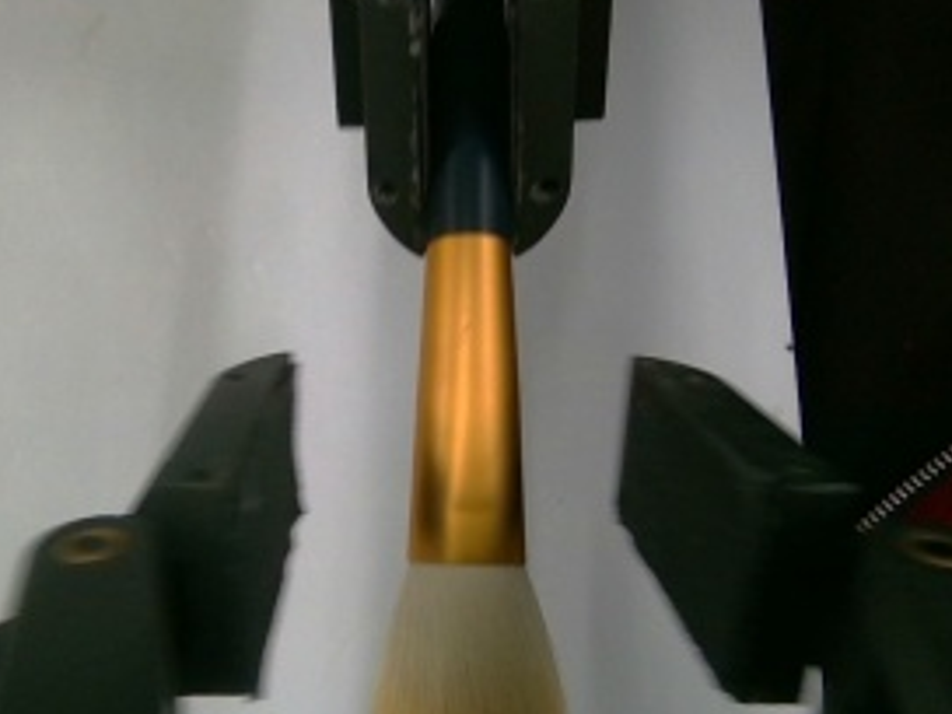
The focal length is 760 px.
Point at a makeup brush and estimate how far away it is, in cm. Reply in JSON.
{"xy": [470, 705], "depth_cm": 9.4}
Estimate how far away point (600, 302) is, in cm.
21.1
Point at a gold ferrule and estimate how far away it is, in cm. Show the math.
Location: (463, 484)
Edge pixels: (467, 236), (467, 561)
Apparent size = 561 - 236 = 325 px
Real size ≈ 4.6 cm
Depth = focal length * real size / apparent size = 760 * 4.6 / 325 = 10.8 cm
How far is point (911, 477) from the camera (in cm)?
21.4
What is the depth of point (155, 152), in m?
0.208
